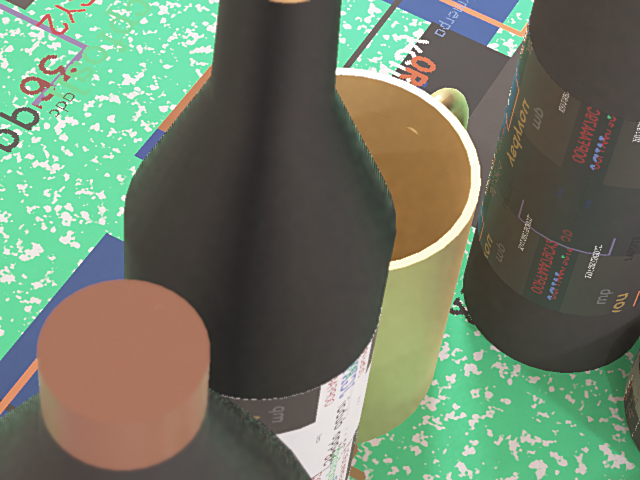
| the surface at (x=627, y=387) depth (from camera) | 66.8cm |
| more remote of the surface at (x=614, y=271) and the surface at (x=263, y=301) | The surface at (x=614, y=271) |
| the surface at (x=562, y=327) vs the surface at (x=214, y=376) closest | The surface at (x=214, y=376) |
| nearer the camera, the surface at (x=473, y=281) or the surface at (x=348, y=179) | The surface at (x=348, y=179) |
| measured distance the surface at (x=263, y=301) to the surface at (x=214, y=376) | 3.7cm |
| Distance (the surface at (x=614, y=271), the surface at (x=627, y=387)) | 6.2cm |
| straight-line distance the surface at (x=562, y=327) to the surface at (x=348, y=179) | 22.9cm |
